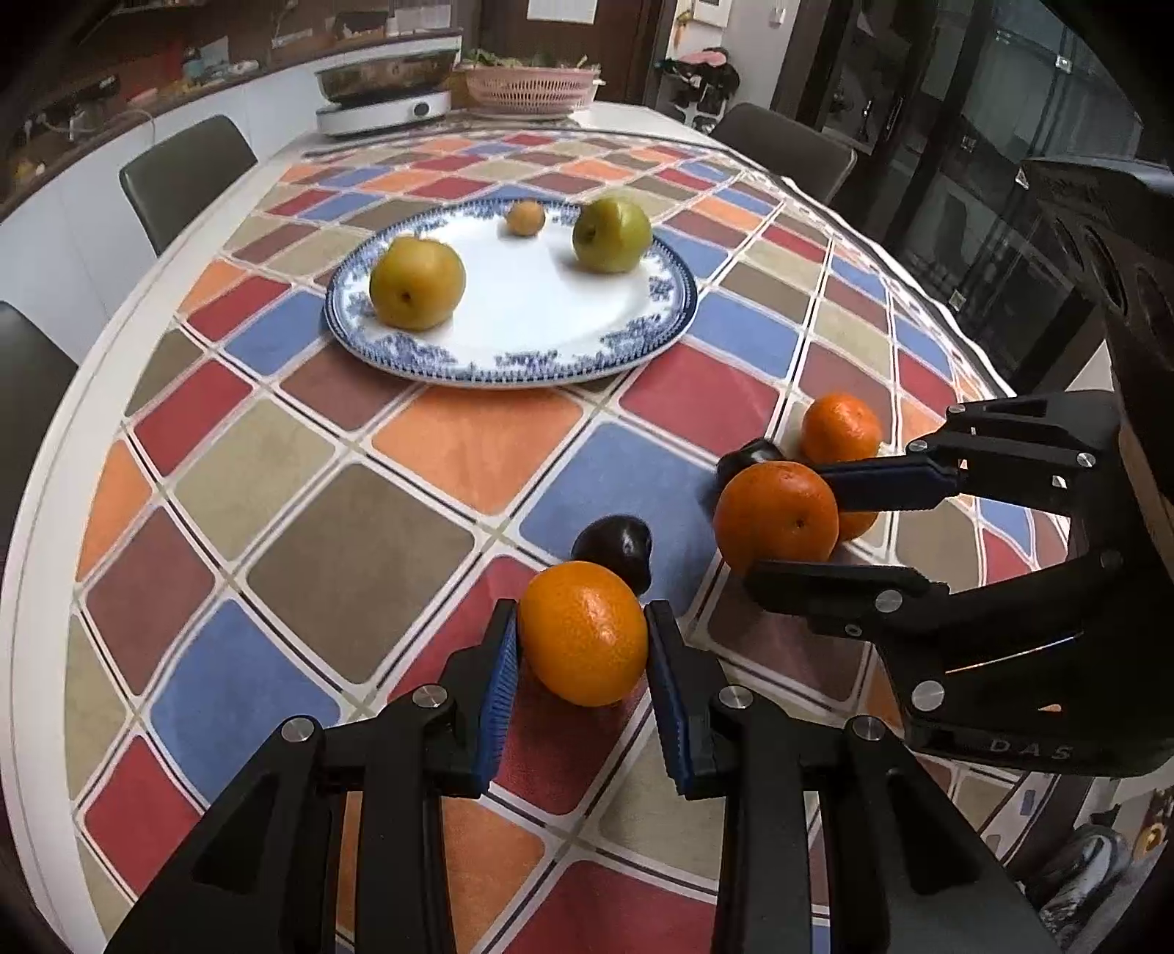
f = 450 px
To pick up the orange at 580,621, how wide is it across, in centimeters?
3.2 centimeters.

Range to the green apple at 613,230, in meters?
0.230 meters.

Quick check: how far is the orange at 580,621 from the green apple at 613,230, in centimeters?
22.5 centimeters.

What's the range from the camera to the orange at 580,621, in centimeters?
10.4 centimeters.

